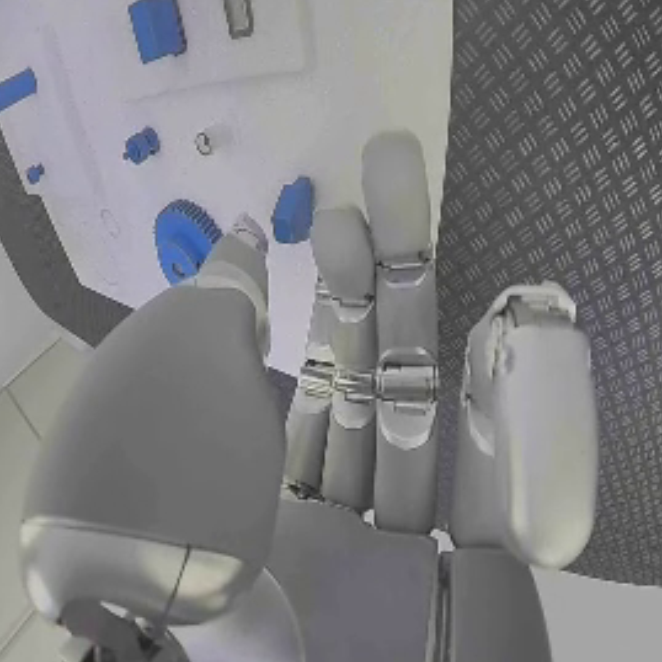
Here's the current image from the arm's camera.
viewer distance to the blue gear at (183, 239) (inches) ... 7.1
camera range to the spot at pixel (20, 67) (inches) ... 5.6
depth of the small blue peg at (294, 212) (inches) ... 5.3
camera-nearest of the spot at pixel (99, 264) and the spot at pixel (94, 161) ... spot at pixel (94, 161)
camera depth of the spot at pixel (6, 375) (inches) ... 45.7
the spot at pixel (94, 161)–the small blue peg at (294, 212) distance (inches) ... 6.7
